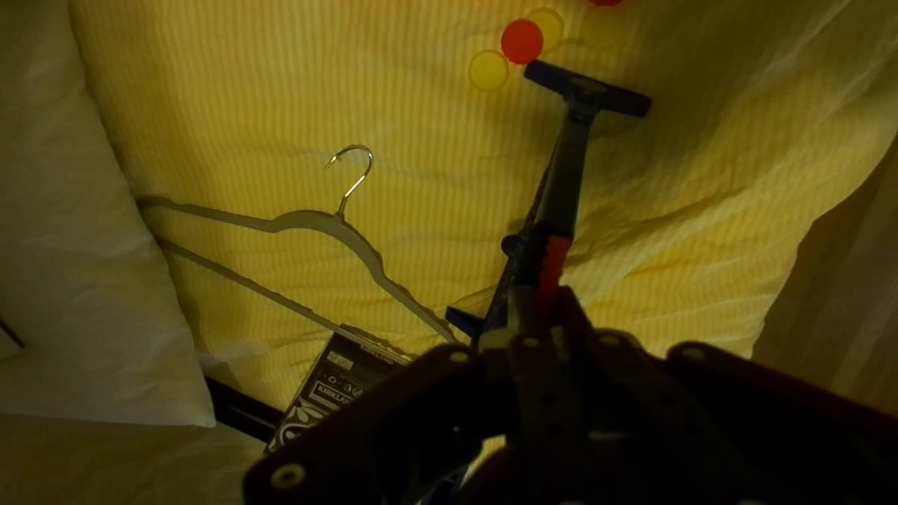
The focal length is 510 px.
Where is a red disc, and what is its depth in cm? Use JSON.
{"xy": [522, 36], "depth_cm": 39.1}
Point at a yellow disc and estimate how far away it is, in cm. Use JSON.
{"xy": [487, 69], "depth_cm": 40.9}
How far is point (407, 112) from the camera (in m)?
0.439
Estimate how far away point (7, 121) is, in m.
0.408
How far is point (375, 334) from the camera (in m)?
0.587
